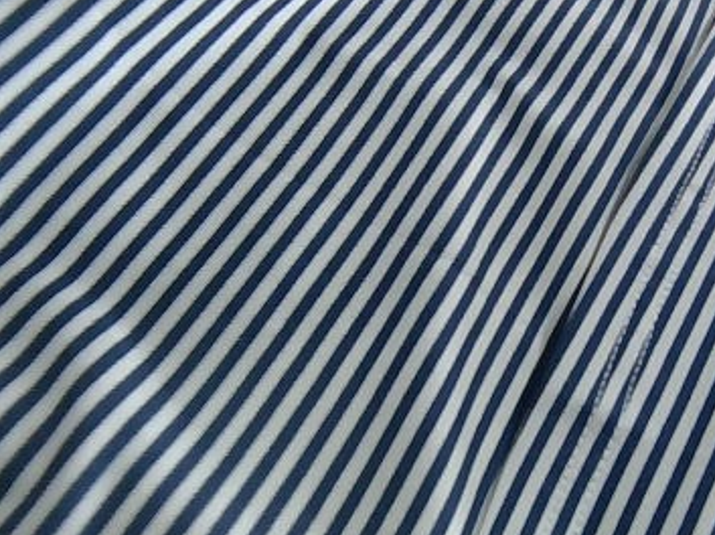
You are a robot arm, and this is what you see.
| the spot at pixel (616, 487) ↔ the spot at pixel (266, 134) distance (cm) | 11.5 |
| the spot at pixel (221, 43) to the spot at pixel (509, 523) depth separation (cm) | 5.1 |
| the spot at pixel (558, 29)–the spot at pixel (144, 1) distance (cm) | 11.0 |
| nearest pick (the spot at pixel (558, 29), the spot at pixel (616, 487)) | spot at pixel (616, 487) |
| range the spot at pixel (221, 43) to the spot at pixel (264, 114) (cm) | 2.1 |
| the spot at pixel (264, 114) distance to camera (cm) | 23.3 |
